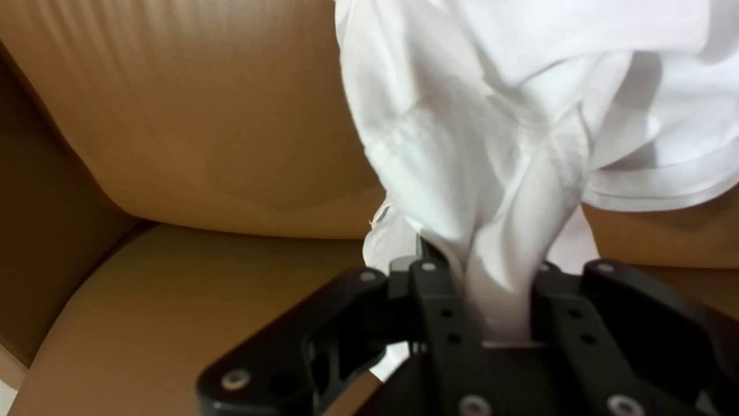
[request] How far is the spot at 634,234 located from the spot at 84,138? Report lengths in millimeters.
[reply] ~810 millimetres
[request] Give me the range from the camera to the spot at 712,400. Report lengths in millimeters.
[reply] ~91 millimetres
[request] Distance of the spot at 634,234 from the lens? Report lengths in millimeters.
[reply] ~557 millimetres
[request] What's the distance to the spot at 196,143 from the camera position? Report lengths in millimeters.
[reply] ~610 millimetres
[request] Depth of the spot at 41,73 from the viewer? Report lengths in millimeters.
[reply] ~591 millimetres
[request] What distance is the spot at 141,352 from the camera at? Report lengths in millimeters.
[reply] ~640 millimetres
